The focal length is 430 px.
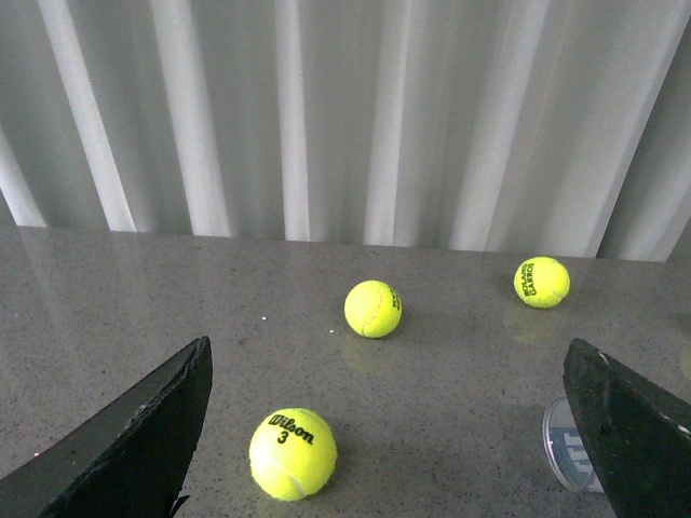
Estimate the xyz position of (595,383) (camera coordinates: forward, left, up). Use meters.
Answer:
(0.088, -0.052, -0.024)

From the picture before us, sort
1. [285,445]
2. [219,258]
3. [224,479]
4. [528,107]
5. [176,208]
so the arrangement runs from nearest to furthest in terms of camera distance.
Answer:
1. [285,445]
2. [224,479]
3. [528,107]
4. [219,258]
5. [176,208]

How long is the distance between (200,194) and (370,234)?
28.0 cm

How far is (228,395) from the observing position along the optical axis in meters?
0.429

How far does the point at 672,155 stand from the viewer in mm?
627

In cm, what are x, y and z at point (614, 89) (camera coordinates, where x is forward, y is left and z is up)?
(58.2, -36.8, 24.0)

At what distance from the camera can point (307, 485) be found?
0.317 m

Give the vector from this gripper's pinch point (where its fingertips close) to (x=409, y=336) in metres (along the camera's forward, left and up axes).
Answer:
(0.422, -0.069, -0.065)

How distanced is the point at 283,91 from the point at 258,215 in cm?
21.6

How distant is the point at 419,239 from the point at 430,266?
0.070 m

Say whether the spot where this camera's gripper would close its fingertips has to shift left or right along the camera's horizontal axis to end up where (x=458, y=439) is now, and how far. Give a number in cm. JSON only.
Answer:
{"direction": "right", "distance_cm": 9.7}

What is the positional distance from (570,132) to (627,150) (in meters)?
0.082

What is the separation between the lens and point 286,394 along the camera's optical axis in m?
0.436

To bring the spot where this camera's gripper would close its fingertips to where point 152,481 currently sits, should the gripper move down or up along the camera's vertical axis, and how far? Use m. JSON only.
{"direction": "down", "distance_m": 0.017}

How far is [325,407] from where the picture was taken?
0.424 meters

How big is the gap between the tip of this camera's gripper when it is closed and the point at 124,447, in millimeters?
56

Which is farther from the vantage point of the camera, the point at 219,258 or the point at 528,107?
the point at 219,258

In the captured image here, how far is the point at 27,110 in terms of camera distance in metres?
0.631

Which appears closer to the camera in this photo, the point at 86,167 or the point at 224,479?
the point at 224,479

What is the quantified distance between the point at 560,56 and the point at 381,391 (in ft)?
1.612

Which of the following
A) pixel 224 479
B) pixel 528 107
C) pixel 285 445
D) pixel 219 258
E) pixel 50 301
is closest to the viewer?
pixel 285 445

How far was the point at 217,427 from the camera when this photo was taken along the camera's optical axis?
0.396 metres

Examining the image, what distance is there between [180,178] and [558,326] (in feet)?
1.952

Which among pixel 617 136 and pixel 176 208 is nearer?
pixel 617 136

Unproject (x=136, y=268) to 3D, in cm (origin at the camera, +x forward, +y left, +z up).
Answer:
(61.9, 30.1, -0.4)

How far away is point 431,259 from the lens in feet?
2.250

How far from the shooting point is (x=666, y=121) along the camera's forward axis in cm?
61.1
